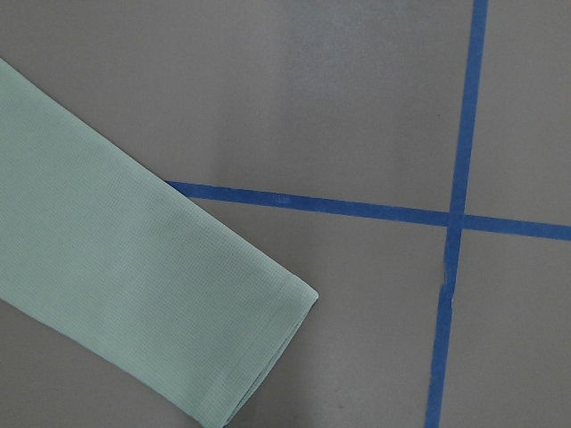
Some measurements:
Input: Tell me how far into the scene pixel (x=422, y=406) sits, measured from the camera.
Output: From where the picture was taken, pixel (x=422, y=406) is about 28.6cm away.
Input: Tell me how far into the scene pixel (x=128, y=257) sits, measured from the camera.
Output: From where the picture was taken, pixel (x=128, y=257) is about 30.2cm away.
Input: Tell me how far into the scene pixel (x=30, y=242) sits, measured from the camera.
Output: From where the picture was taken, pixel (x=30, y=242) is about 30.7cm away.
